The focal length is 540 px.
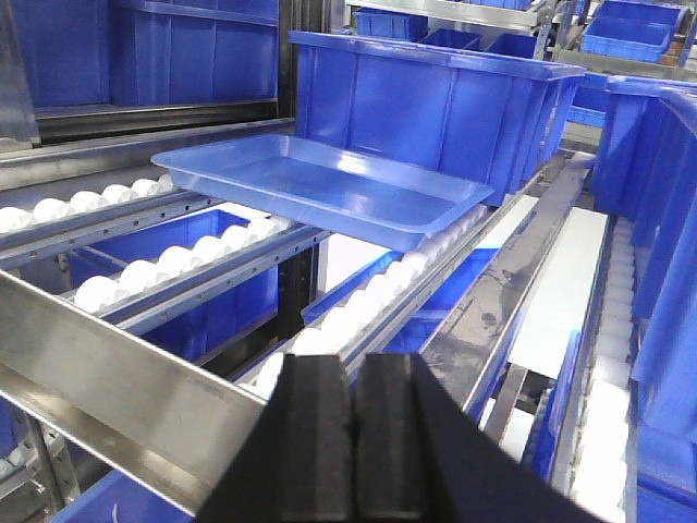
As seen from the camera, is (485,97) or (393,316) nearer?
(393,316)

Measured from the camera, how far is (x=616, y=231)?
69.9 cm

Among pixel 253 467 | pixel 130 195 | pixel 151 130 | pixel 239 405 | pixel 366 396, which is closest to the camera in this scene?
pixel 253 467

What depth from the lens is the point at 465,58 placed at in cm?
64.7

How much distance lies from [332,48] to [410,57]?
0.111 metres

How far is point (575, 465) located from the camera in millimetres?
294

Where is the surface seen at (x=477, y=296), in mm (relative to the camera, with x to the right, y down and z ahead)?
(97, 40, 404)

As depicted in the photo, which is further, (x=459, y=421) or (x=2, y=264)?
(x=2, y=264)

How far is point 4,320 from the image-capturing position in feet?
1.133

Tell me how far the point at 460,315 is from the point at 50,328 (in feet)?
0.857

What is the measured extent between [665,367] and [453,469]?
11.15 inches

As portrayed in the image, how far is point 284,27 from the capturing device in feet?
2.867

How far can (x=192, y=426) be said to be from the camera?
290mm

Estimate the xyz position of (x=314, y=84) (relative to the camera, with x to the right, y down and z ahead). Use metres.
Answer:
(-0.046, -0.220, 0.744)

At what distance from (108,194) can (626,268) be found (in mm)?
549

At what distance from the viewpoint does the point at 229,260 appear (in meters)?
0.470

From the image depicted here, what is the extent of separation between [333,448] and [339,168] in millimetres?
661

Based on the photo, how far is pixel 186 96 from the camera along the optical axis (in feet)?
2.789

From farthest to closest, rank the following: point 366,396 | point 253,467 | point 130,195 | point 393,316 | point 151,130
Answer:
point 151,130 > point 130,195 > point 393,316 > point 366,396 > point 253,467

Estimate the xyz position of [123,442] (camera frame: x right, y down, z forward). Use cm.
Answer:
(-13.6, 12.1, 32.8)

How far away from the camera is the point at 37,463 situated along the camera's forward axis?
2.396ft

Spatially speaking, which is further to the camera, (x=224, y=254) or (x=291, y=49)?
(x=291, y=49)

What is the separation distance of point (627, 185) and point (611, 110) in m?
0.104
